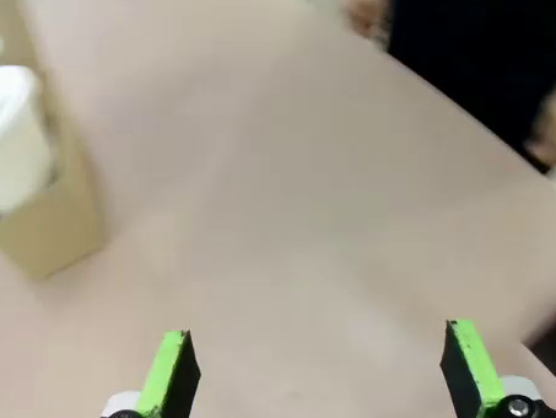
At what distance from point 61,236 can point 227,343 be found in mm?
168

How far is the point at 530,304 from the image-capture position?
12.45 inches

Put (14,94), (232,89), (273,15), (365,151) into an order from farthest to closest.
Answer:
(273,15)
(232,89)
(365,151)
(14,94)

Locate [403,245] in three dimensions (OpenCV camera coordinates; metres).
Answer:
(0.103, 0.030, 0.359)

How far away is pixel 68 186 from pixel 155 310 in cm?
12.1

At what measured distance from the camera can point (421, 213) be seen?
1.230 feet

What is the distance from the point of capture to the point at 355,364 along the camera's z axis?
309 millimetres

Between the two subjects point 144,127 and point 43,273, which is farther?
point 144,127

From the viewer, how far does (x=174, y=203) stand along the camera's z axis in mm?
407

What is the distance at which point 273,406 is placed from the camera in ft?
0.98

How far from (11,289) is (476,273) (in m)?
0.42

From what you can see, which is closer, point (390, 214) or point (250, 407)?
point (250, 407)

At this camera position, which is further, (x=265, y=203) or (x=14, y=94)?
(x=265, y=203)

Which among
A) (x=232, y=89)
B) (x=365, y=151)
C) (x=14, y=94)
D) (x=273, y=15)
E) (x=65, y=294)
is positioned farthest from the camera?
(x=273, y=15)

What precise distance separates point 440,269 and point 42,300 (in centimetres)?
34.8

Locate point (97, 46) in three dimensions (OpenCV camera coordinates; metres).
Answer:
(-0.264, -0.236, 0.586)

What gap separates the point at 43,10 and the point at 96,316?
2.100 feet

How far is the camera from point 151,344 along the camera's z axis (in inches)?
13.08

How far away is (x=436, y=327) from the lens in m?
0.32

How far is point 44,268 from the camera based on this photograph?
1.202ft

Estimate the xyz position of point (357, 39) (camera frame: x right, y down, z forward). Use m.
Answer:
(0.097, -0.211, 0.526)

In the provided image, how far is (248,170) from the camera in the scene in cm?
42.0

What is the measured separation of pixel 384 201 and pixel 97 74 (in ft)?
1.33
